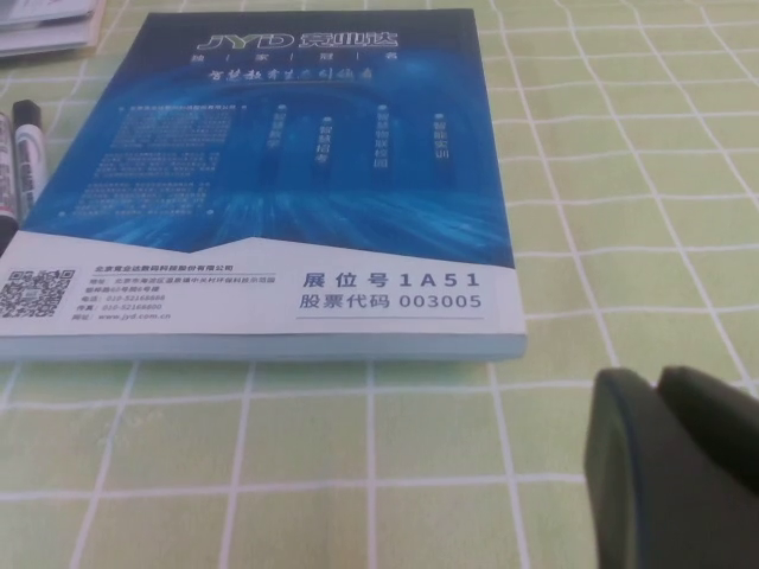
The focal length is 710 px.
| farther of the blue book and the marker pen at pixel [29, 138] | the marker pen |
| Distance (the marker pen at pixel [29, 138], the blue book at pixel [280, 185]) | 0.168 meters |
